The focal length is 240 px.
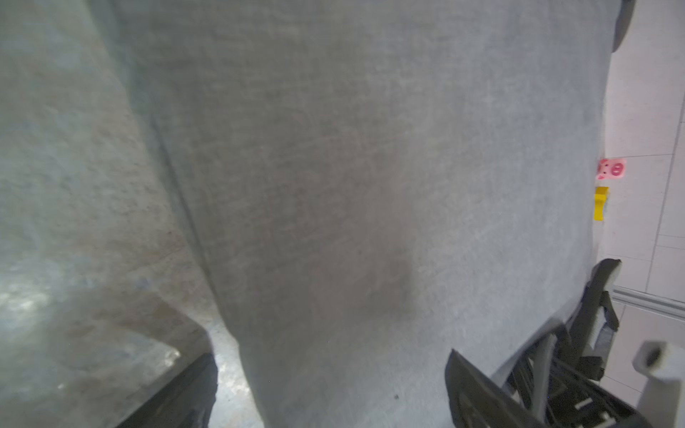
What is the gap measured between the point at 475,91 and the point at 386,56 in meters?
0.054

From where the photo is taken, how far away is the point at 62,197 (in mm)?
66

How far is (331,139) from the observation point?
0.294 feet

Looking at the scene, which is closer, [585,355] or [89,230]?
[89,230]

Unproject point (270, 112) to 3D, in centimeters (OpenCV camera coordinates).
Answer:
(-2.2, -3.4, 8.1)

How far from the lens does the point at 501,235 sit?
0.146 m

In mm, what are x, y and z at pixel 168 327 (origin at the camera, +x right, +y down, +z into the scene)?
(-60, 36, 86)

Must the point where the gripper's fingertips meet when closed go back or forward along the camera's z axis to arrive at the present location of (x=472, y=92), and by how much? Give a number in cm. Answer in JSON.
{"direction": "forward", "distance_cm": 2.1}

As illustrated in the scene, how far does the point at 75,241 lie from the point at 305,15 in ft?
0.319

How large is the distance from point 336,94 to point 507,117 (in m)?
0.107

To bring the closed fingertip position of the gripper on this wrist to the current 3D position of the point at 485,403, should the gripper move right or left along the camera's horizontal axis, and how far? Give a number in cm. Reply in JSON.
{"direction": "right", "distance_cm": 4.5}

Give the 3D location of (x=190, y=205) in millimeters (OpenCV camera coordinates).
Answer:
(-50, -4, 83)

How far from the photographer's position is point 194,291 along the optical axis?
8.9 cm

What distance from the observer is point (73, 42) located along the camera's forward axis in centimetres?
6.2

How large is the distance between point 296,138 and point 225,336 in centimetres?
7.9

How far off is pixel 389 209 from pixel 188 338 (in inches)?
3.63

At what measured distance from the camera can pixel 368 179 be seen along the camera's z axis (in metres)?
0.098

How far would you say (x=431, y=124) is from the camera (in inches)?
4.24

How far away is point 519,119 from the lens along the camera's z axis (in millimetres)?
140

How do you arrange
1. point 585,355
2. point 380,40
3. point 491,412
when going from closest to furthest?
1. point 491,412
2. point 380,40
3. point 585,355

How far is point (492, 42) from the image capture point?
11.9 centimetres

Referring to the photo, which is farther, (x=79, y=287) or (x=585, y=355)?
(x=585, y=355)

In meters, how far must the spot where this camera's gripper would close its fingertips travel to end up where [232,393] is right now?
0.049

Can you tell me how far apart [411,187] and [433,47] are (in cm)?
5.7

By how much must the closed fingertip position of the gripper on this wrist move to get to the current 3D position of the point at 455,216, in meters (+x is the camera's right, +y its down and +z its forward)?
(0.061, -0.052, 0.027)

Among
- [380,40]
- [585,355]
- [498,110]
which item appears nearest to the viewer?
[380,40]
